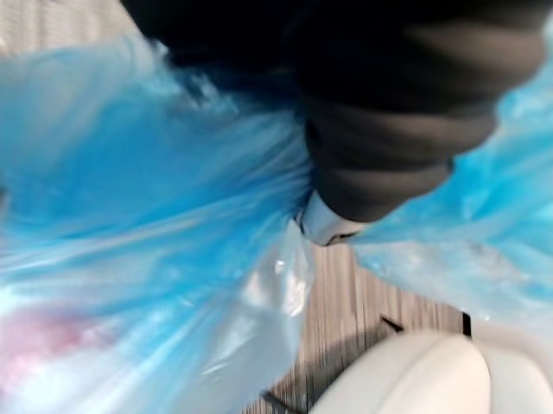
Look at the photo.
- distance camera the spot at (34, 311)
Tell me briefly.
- Approximately 13.1 centimetres.
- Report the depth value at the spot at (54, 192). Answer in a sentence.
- It's 13.1 centimetres away.
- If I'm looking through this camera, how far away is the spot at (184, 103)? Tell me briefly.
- Somewhere near 10.2 centimetres.
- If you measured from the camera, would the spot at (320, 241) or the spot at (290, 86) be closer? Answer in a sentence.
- Pretty sure it's the spot at (290, 86).
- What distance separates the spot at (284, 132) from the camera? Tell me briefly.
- About 8.6 centimetres from the camera.
